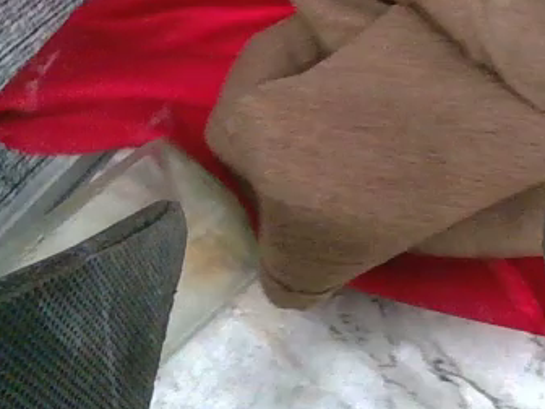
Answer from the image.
Is the spot at 497,328 at less than 10 centimetres from the camera? Write 1 for yes and 0 for no.

0

Which one is deeper in the image, the spot at 313,163 or the spot at 266,323?

spot at 266,323

What's the range from the camera to the spot at 527,226 (cm)?

22.5

